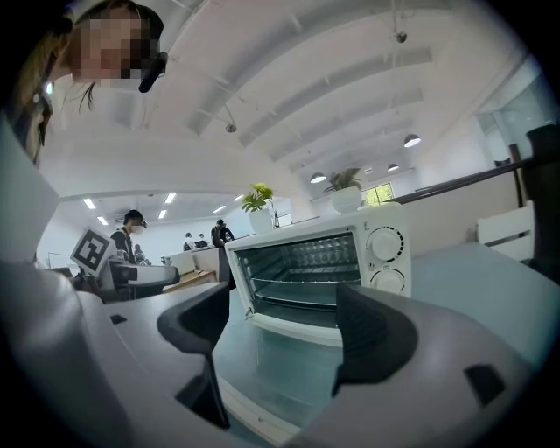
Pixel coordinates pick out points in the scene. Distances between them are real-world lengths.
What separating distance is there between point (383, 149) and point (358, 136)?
1084 mm

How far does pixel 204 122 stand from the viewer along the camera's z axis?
2.139m

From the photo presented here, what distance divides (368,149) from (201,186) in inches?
194.70

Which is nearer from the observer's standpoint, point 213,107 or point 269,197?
point 269,197

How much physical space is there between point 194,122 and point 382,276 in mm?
3478

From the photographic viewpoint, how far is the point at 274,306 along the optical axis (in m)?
0.364

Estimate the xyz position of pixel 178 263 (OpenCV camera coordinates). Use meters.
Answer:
(-1.171, 0.474, 1.253)

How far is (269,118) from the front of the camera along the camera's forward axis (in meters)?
2.688

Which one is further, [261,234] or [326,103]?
[326,103]

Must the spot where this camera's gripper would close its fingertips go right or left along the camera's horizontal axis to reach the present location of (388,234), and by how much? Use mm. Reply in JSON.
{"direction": "right", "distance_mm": 153}

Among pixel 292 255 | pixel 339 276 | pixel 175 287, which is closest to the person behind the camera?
pixel 339 276

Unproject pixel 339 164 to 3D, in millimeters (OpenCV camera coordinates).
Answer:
(2120, -2115, 4330)

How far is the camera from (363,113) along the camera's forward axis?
251.5 centimetres

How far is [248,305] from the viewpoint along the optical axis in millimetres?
359

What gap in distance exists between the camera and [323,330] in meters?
0.232

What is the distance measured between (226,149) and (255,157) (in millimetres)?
993

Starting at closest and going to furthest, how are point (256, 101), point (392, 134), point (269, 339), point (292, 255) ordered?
point (269, 339) < point (292, 255) < point (256, 101) < point (392, 134)

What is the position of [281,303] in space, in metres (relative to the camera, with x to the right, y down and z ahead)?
(0.000, 0.235, 0.349)

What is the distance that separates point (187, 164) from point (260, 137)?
200.6 centimetres

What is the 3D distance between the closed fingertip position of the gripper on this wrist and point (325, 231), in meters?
0.136

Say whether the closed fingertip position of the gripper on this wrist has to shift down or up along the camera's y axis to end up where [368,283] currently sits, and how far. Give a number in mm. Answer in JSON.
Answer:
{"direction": "down", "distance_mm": 44}

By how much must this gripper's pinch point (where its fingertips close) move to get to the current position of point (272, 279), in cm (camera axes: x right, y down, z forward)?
(-2.5, 15.4, 34.7)

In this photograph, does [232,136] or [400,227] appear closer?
[400,227]

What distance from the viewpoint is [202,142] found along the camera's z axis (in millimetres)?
2572

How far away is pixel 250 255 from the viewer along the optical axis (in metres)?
0.402

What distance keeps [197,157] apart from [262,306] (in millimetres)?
3221

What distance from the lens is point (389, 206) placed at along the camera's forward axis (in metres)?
0.151
